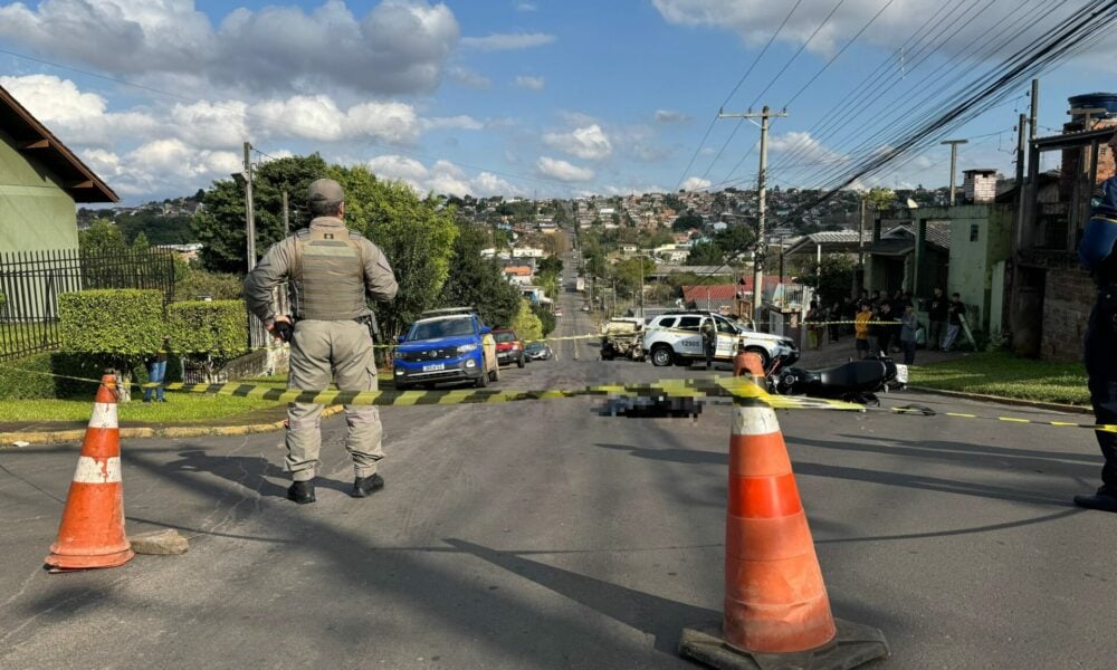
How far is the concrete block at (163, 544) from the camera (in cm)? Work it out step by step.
Opposite edges: (130, 544), (189, 541)
Actual size: about 32.7 cm
Size in pixels = sqrt((189 - 130)^2 + (544 - 541)^2) = 59 px
Focal length: about 860 px
Distance = focal length * actual size / size in pixels = 860 * 32.7 / 59 = 476.6 cm
